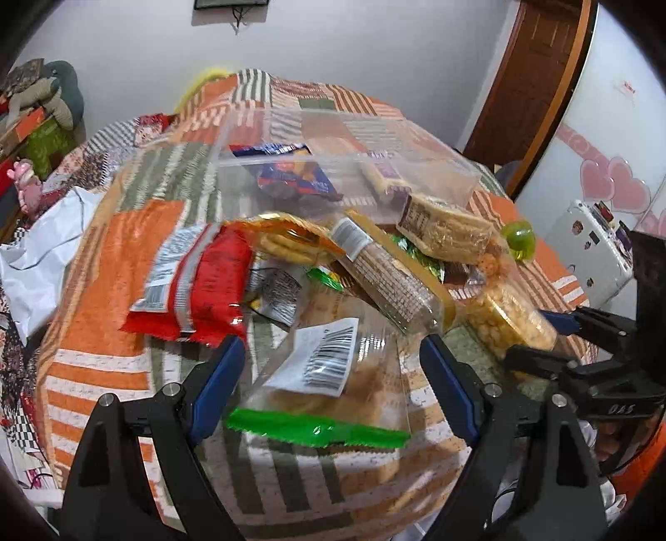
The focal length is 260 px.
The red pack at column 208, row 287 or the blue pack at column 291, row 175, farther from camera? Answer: blue pack
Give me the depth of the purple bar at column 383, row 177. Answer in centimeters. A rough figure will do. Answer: 21
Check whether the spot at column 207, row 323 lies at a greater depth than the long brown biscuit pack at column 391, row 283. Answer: no
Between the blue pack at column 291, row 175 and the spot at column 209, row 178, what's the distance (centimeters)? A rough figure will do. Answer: 14
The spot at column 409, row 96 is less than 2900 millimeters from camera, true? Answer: yes
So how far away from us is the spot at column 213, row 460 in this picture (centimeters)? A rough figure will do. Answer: 9
